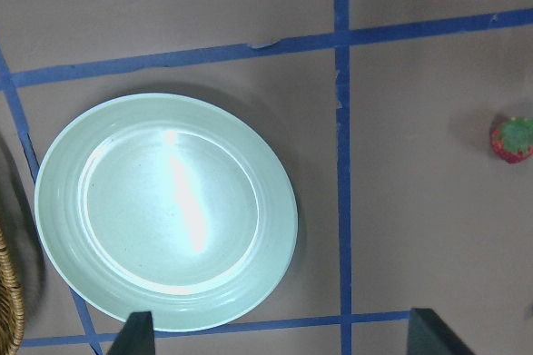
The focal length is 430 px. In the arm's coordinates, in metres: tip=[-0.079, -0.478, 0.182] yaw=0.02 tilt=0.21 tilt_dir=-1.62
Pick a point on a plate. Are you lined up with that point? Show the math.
Plate: at (166, 208)
Going straight down, the gripper lands at: (272, 180)
Gap right in the picture ≈ -0.083 m
Gap up in the picture ≈ -0.027 m
Picture right, in the arm's axes = (cos(yaw), sin(yaw)) = (cos(0.02), sin(0.02)) = (1.000, 0.020)
Picture up, in the arm's axes = (-sin(yaw), cos(yaw)) = (-0.020, 1.000)
Move = gap right · picture right + gap up · picture up = -0.083 · (1.000, 0.020) + (-0.027) · (-0.020, 1.000) = (-0.082, -0.029) m
Goal = tip + move = (-0.079, -0.478) + (-0.082, -0.029) = (-0.161, -0.507) m
Distance to move = √((-0.082)² + (-0.029)²) = 0.087 m
Lined up (within 0.02 m)? 0.087 ≥ 0.02, so no
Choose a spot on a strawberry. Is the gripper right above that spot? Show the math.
Strawberry: at (511, 136)
Going straight down, the gripper lands at: (272, 180)
Gap right in the picture ≈ 0.162 m
Gap up in the picture ≈ 0.031 m
Picture right, in the arm's axes = (cos(yaw), sin(yaw)) = (cos(0.02), sin(0.02)) = (1.000, 0.020)
Picture up, in the arm's axes = (-sin(yaw), cos(yaw)) = (-0.020, 1.000)
Move = gap right · picture right + gap up · picture up = 0.162 · (1.000, 0.020) + 0.031 · (-0.020, 1.000) = (0.161, 0.034) m
Goal = tip + move = (-0.079, -0.478) + (0.161, 0.034) = (0.082, -0.444) m
Distance to move = √(0.161² + 0.034²) = 0.165 m
Lined up (within 0.02 m)? 0.165 ≥ 0.02, so no
